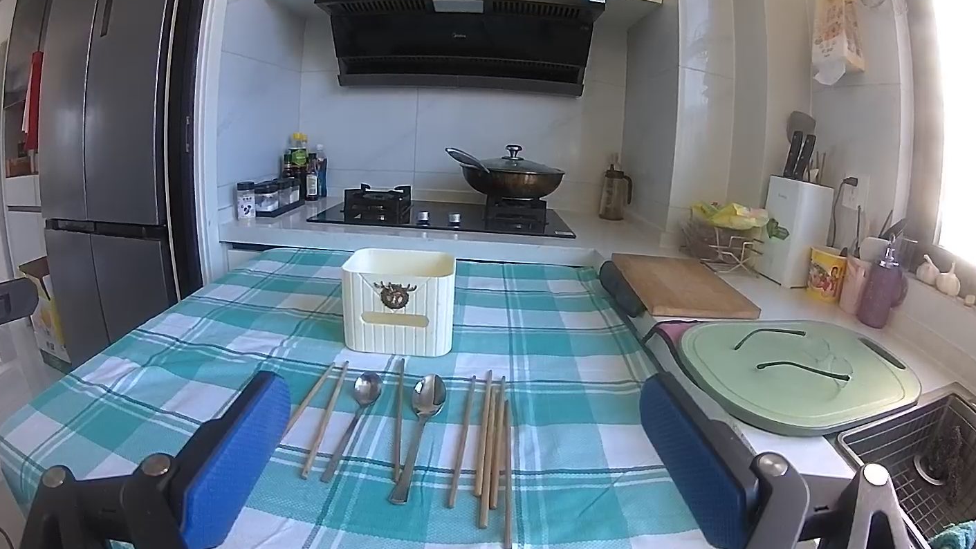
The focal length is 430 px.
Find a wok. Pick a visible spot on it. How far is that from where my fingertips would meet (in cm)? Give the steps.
Where the fingertips would meet: at (466, 364), depth ≈ 12.9 cm
Wok: at (514, 176), depth ≈ 116.4 cm
Forward = object depth − fingertip depth = 116.4 − 12.9 = 103.5 cm
Right of the fingertips ≈ 14.1 cm
Down from the fingertips ≈ -23.2 cm
Distance = √(forward² + right² + down²) = √(103.5² + 14.1² + (-23.2)²) = 107.0 cm
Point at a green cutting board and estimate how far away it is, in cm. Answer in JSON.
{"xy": [795, 401], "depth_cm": 33.7}
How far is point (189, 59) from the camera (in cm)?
87.7
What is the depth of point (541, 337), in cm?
67.7
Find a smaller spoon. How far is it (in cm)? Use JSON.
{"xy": [368, 385], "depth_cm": 48.7}
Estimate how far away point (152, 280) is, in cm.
105.6
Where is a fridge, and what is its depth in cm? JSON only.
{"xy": [122, 101], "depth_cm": 93.0}
